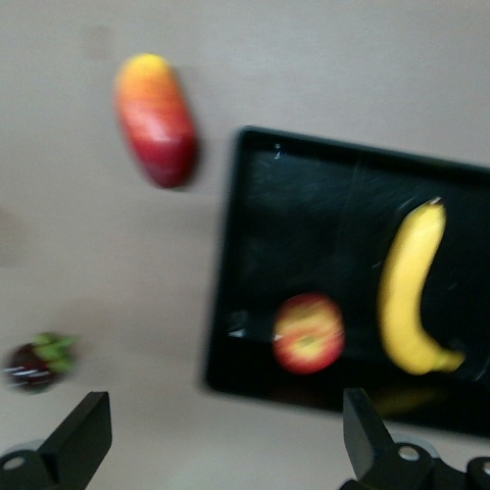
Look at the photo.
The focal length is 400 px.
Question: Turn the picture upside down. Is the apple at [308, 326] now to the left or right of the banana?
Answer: Right

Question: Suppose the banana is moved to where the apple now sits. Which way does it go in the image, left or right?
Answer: Left

